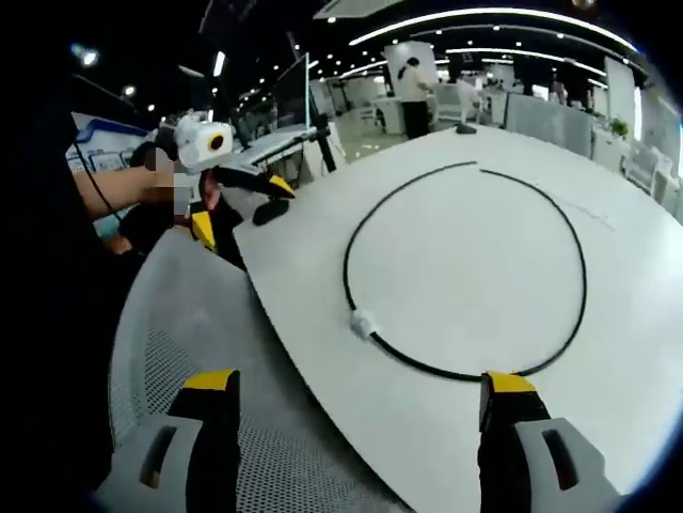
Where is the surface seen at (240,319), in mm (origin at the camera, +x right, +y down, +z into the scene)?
(-156, 74, 284)

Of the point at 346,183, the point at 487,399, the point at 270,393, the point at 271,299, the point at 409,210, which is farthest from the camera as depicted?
the point at 346,183

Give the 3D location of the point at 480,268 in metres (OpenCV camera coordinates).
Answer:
(0.165, 0.003, 0.257)

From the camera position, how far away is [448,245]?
0.984ft

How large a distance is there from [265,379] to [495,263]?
32.1cm

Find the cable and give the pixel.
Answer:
(346, 280)

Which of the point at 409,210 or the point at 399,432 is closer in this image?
the point at 399,432

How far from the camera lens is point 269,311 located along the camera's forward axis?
29.3 cm

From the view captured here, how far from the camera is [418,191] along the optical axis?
42.2cm

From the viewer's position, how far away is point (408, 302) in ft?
0.823

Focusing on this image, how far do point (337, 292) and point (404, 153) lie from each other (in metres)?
0.523

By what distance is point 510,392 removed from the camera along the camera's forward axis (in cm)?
6.8

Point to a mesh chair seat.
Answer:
[203, 321]

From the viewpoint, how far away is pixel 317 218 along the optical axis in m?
0.435

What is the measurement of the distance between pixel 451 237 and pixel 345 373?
23.6 cm

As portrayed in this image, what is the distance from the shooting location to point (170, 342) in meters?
0.172

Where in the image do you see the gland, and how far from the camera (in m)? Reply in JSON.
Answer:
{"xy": [363, 324], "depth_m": 0.244}

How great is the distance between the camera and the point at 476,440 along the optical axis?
12.7 cm

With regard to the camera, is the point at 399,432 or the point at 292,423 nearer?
the point at 399,432

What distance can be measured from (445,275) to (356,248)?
13.8cm
